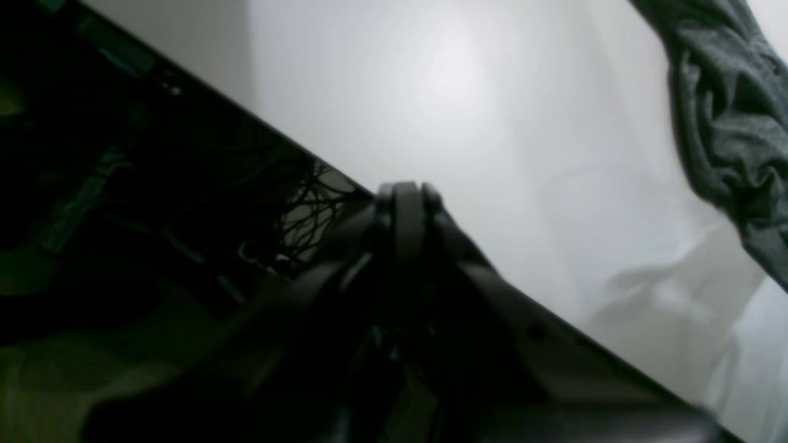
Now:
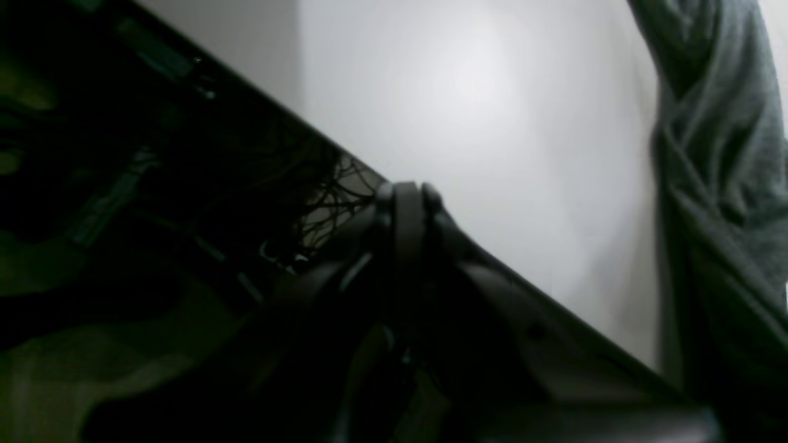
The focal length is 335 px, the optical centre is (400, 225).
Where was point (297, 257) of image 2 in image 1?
[278, 257]
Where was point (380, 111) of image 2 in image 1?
[342, 109]
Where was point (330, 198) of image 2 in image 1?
[310, 195]
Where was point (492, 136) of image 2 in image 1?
[462, 133]
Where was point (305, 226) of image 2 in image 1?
[285, 225]
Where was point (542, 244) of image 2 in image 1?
[516, 242]
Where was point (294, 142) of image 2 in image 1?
[271, 138]
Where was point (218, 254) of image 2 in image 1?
[196, 256]
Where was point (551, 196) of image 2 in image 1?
[524, 193]
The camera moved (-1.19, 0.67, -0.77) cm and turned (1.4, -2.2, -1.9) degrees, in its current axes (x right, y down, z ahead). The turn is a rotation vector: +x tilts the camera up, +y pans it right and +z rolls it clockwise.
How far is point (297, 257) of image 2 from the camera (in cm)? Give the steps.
In image 1: (278, 257)
Lens distortion: small
With the camera's turn undone = (278, 257) rotated by (-1.4, 2.2, 1.9) degrees = (291, 261)
Shift in x = 291 - 297 = -6 px, too small to triangulate
Depth by eye ~ 85.7 cm
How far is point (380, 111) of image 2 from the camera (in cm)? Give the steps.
In image 1: (342, 109)
Lens distortion: small
With the camera's turn undone = (342, 109) rotated by (-1.4, 2.2, 1.9) degrees = (359, 117)
Shift in x = 359 - 380 = -21 px
Pixels from centre = 359 - 400 = -41 px
Depth = (focal length * move right - pixels from centre * move ahead) / shift = (335 * (-1.19) - (-41) * (-0.77)) / (-21) = (-398.65 - 31.57) / (-21) = -430.22 / (-21) = 20.5 cm
